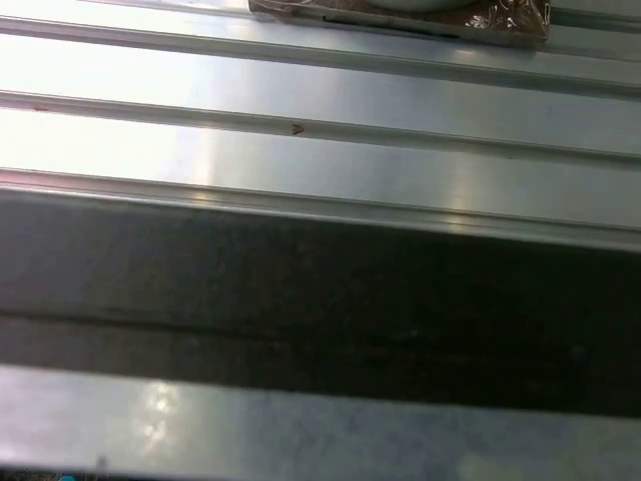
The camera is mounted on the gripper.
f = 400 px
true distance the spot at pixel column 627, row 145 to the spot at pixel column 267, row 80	20 cm
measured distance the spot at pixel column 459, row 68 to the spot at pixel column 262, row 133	11 cm
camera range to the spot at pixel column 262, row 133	21 cm
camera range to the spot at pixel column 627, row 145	21 cm
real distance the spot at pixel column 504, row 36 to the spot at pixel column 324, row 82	10 cm
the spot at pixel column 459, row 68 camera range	21 cm
